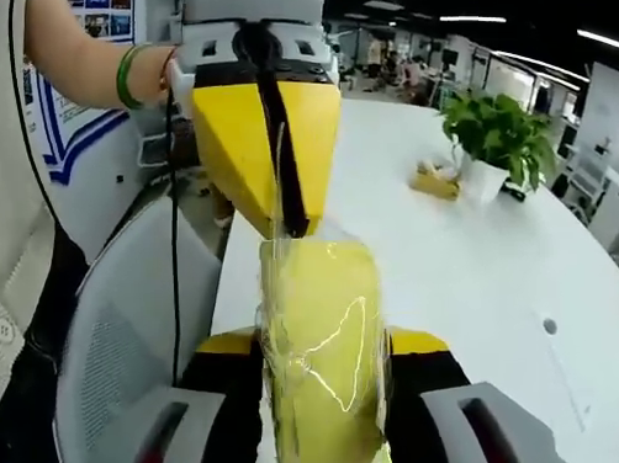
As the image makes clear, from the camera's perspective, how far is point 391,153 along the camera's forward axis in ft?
2.833

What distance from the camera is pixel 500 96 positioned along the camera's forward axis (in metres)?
0.449

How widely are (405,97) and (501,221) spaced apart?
16.932 ft

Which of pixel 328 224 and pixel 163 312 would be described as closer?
pixel 163 312

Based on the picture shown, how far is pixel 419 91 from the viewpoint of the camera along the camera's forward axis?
4529 millimetres

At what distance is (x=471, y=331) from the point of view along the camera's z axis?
34.2cm

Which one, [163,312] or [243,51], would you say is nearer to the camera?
[243,51]

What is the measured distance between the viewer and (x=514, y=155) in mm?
471

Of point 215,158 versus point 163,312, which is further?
point 163,312

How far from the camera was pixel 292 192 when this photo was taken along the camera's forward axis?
6.5 cm

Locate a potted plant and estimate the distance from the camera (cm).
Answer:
(497, 153), 50.6 cm

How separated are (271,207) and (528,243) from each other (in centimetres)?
73.0

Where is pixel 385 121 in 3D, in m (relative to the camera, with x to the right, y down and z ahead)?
(0.384, -0.562, 1.202)

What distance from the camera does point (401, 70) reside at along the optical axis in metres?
4.564

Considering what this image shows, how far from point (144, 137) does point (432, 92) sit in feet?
16.761

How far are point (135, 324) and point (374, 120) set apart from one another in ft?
4.187

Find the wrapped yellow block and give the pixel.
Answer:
(318, 368)

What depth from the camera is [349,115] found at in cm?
125.0

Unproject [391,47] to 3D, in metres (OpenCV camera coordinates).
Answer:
(1.765, -4.034, 4.450)
